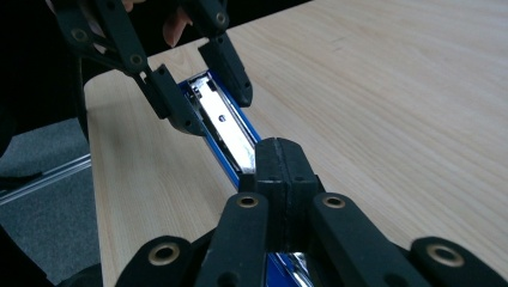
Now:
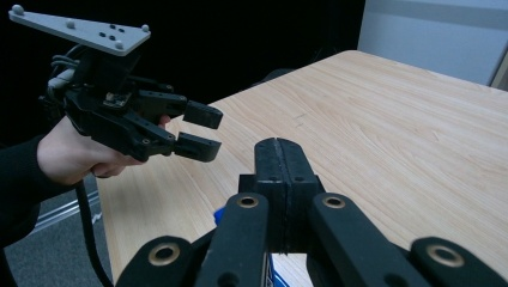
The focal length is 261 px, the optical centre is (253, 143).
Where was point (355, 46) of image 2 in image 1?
out of view
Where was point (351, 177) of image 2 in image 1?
[414, 104]
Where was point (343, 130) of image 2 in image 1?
[396, 54]
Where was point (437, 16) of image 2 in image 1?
out of view
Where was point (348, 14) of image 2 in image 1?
out of view
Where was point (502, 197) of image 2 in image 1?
out of view
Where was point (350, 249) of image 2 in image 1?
on the gripper
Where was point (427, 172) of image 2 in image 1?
out of view
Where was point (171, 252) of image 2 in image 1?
on the gripper
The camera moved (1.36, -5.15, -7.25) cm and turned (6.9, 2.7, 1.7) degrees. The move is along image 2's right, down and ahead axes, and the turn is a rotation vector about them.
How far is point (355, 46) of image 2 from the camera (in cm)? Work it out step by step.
In image 1: out of view, so can't triangulate
Depth by eye ≈ 145.4 cm
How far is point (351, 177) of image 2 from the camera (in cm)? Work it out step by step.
In image 1: (414, 104)
Lens distortion: small
With the camera's turn undone = (414, 104) rotated by (-6.9, -2.7, -1.7) degrees = (395, 132)
Parallax in y = 132 − 177 = -45 px
Pixels from centre = 132 − 143 = -11 px
Depth = (focal length × move down − pixels from centre × move ahead) / parallax = (261 × (-5.15) − (-11) × (-7.25)) / (-45) = (-1344.15 − 79.75) / (-45) = -1423.9 / (-45) = 31.6 cm
